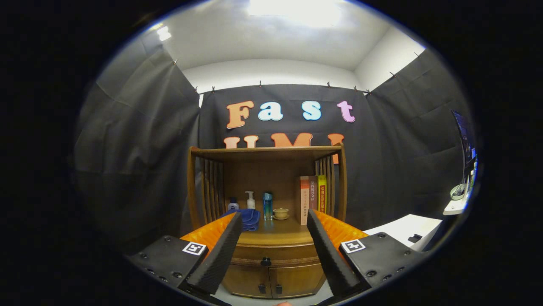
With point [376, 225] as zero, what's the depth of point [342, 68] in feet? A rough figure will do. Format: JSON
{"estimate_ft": 3}
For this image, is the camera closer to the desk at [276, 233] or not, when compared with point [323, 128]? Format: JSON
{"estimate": true}
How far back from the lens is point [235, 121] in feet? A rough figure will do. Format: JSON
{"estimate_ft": 4}
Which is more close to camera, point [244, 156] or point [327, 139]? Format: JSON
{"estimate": "point [244, 156]"}
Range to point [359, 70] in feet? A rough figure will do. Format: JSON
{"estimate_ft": 6}
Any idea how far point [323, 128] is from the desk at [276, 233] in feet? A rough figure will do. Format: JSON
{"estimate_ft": 4}
